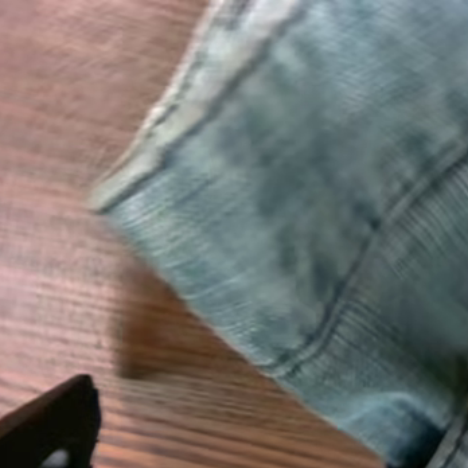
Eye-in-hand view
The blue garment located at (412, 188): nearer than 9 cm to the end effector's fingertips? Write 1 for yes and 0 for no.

1

